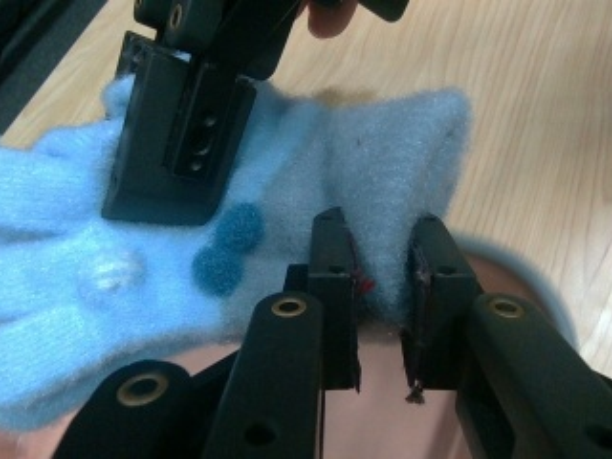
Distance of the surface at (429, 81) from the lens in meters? 0.279 meters from the camera.
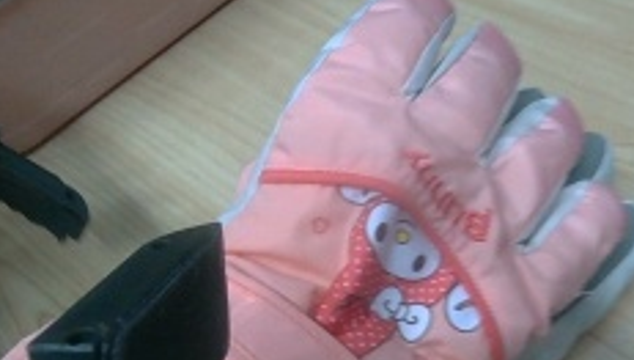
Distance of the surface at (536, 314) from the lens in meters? 0.154 meters from the camera.
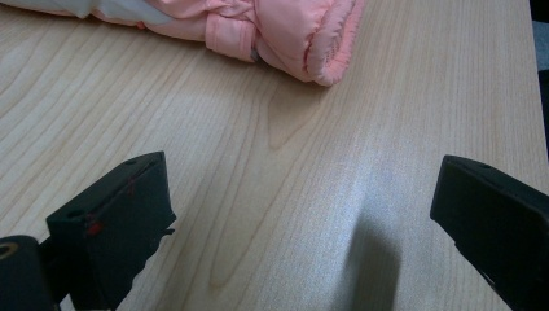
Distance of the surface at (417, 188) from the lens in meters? 0.118 meters from the camera.
